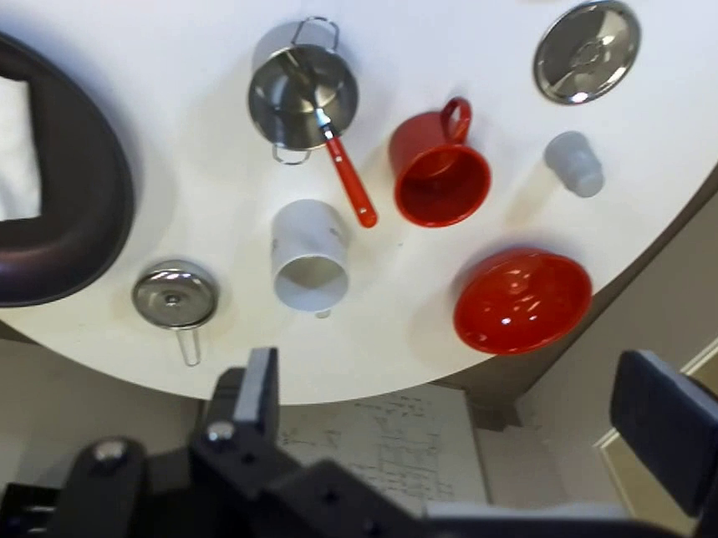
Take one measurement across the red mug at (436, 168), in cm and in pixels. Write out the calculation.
True span ≈ 11.2 cm
Edges: (420, 114), (454, 223)
Span in pixels = √((454 - 420)² + (223 - 114)²) = 114 px
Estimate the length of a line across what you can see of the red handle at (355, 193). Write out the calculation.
True span ≈ 8.6 cm
Edges: (330, 138), (371, 226)
Span in pixels = √((371 - 330)² + (226 - 138)²) = 97 px
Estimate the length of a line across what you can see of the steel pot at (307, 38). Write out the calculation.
True span ≈ 9.3 cm
Edges: (248, 108), (352, 73)
Span in pixels = √((352 - 248)² + (108 - 73)²) = 110 px
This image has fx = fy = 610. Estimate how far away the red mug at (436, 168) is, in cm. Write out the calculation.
Depth = focal length · true span / span in pixels = 610 · 11.2 / 114 = 59.9 cm
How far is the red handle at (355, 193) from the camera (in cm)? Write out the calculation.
Depth = focal length · true span / span in pixels = 610 · 8.6 / 97 = 54.1 cm
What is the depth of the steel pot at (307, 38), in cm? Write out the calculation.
Depth = focal length · true span / span in pixels = 610 · 9.3 / 110 = 51.6 cm
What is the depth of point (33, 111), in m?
0.578
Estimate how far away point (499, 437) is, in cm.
208.3
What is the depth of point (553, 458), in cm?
201.0
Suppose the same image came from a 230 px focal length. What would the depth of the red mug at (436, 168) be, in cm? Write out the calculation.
Depth = focal length · true span / span in pixels = 230 · 11.2 / 114 = 22.6 cm
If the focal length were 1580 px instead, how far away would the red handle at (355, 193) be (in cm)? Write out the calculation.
Depth = focal length · true span / span in pixels = 1580 · 8.6 / 97 = 140.1 cm
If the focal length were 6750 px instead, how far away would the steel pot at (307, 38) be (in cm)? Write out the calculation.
Depth = focal length · true span / span in pixels = 6750 · 9.3 / 110 = 570.7 cm
